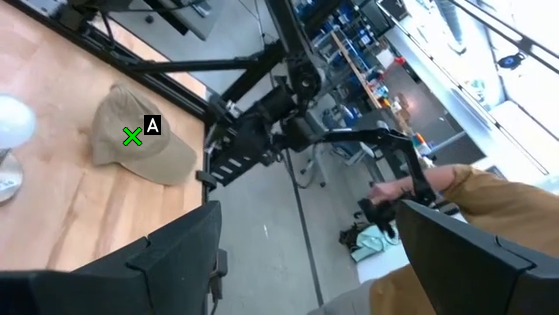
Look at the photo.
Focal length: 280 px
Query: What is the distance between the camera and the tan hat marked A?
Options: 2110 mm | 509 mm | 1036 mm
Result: 509 mm
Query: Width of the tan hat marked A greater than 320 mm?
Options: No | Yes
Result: No
